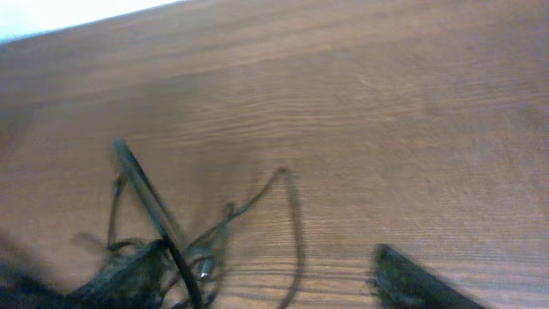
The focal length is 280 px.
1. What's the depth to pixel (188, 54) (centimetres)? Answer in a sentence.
In this image, the depth of pixel (188, 54) is roughly 39 cm.
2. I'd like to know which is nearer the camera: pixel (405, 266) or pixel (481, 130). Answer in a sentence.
Of pixel (405, 266) and pixel (481, 130), the shallower in depth is pixel (405, 266).
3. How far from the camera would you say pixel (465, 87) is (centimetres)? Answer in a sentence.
As far as I can tell, pixel (465, 87) is 28 cm from the camera.
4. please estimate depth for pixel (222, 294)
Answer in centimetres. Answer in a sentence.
Pixel (222, 294) is at a depth of 26 cm.
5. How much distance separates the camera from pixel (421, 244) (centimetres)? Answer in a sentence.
From the lens, pixel (421, 244) is about 24 cm away.
